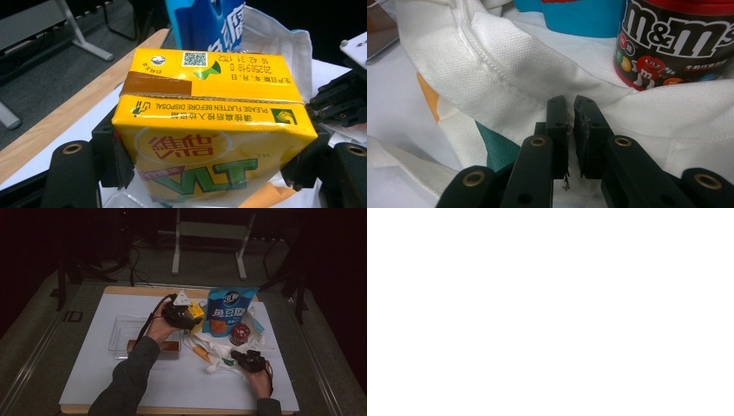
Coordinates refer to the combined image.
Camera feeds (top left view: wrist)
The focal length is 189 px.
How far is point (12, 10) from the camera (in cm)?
124.4
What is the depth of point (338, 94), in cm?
25.2
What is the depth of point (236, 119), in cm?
6.5
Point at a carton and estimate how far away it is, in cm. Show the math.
Location: (208, 130)
Edge pixels: (111, 122), (316, 133)
Span in pixels = √((316 - 111)² + (133 - 122)²) = 205 px
Physical span ≈ 7.0 cm
Distance = focal length × physical span / span in pixels = 189 × 7.0 / 205 = 6.5 cm
